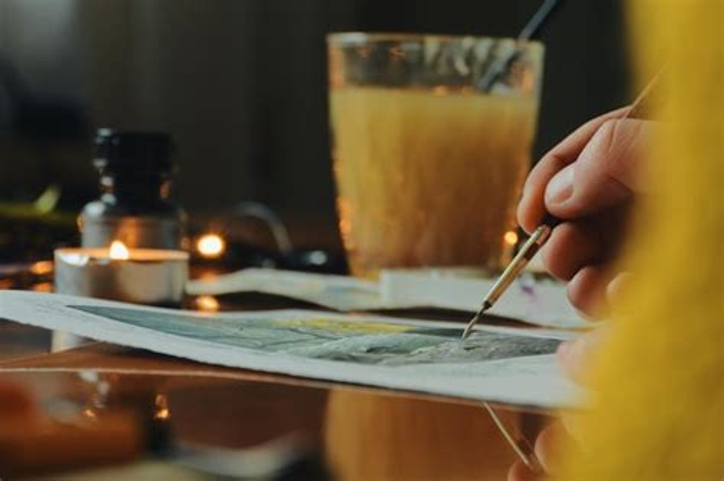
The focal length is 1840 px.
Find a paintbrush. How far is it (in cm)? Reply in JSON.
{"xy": [539, 234], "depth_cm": 51.2}
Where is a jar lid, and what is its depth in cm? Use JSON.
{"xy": [133, 151], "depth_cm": 61.8}
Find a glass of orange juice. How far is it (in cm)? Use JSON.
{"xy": [431, 147], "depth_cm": 66.2}
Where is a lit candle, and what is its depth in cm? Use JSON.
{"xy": [122, 274], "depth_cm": 54.5}
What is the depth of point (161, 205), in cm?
62.3
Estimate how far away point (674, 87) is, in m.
0.314
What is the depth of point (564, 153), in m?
0.532
